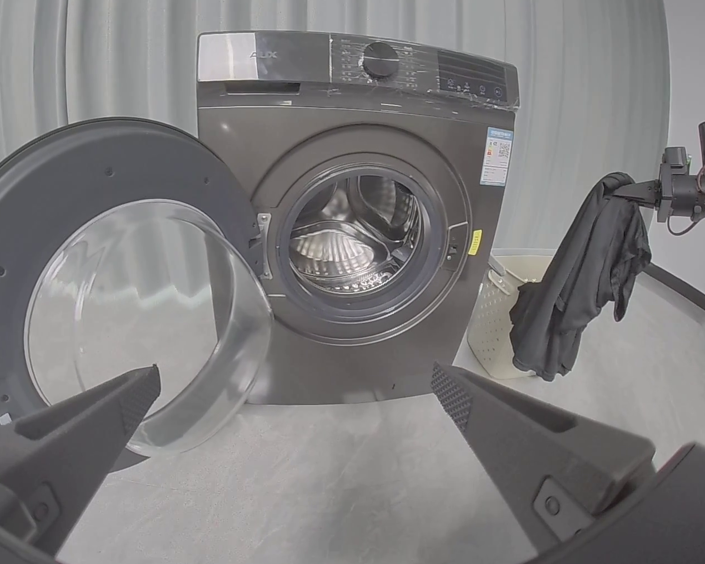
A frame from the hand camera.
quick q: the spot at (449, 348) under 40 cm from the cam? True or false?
false
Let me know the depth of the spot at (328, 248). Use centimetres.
86.2 cm
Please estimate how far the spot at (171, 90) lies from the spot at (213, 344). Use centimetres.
85.2 cm
